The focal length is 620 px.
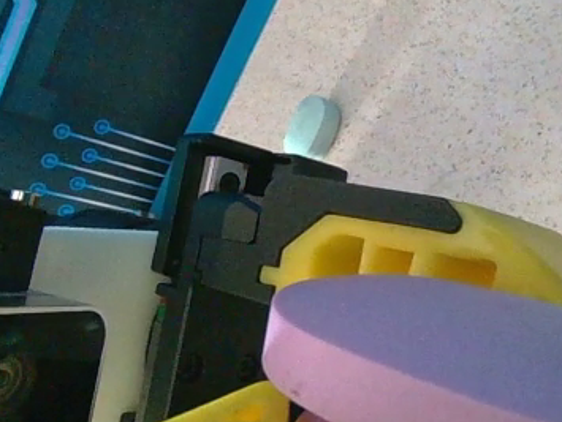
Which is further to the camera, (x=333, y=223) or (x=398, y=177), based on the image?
(x=398, y=177)

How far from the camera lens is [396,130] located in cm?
48.8

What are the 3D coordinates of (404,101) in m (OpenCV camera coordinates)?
(0.099, -0.087, 0.487)

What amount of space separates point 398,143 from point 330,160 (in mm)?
75

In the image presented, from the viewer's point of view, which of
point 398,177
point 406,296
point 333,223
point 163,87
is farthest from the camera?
point 163,87

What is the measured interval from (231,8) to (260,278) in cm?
65.0

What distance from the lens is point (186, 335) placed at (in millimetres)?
131

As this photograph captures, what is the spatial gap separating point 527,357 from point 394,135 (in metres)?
0.439

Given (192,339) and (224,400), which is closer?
(224,400)

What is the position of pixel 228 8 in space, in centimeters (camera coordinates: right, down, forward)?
(-6.1, -23.6, 71.7)

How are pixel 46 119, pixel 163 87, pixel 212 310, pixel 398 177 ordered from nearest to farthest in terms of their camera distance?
pixel 212 310 → pixel 398 177 → pixel 46 119 → pixel 163 87

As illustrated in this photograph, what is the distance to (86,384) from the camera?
0.370 ft

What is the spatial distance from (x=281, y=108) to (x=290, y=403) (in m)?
0.538

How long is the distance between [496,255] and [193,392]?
2.76 inches

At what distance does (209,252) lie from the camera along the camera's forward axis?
0.129 metres

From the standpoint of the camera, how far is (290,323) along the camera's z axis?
0.230 ft

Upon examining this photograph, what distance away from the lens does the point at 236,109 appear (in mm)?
669

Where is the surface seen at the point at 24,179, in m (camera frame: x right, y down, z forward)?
(-0.279, -0.035, 0.694)

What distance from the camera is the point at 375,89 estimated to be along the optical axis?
1.689ft

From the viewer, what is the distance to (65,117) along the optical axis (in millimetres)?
686

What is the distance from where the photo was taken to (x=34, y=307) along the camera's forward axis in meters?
0.101

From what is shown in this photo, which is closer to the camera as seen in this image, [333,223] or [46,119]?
[333,223]

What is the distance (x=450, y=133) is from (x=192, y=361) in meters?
0.357
